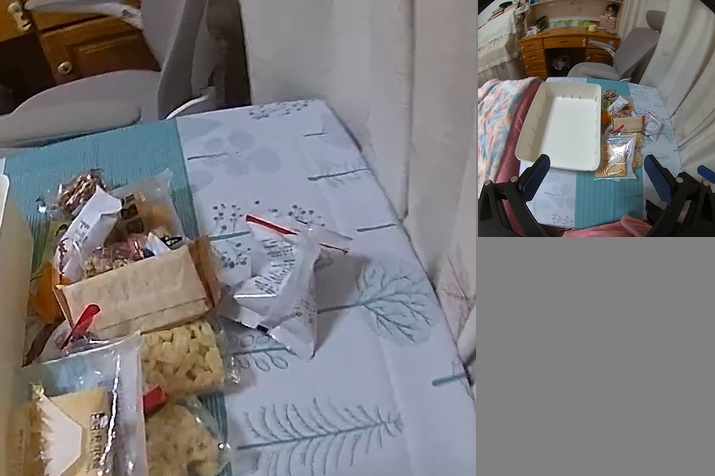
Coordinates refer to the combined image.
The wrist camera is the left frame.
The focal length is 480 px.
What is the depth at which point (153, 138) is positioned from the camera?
583mm

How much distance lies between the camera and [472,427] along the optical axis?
35.0 cm

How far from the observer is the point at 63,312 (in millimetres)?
365

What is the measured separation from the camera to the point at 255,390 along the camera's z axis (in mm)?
371

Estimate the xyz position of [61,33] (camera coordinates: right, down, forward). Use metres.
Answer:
(-0.419, -0.568, 1.148)

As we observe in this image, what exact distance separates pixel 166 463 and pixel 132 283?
14.1 cm

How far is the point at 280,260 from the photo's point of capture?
403mm

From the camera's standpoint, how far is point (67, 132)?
0.594 metres

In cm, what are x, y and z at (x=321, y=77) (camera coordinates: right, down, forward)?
(12.0, -21.1, 60.3)

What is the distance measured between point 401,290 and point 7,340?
0.354 metres

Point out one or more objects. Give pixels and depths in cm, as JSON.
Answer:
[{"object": "white wrapper", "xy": [278, 283], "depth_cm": 38.7}]

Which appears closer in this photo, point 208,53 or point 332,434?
point 332,434

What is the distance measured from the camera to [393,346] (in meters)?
0.398

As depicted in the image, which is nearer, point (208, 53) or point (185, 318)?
point (185, 318)

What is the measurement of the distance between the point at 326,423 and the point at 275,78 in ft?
1.520

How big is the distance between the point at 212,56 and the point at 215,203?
0.344 meters

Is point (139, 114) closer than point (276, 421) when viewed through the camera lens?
No

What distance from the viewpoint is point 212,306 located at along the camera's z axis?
1.240 ft
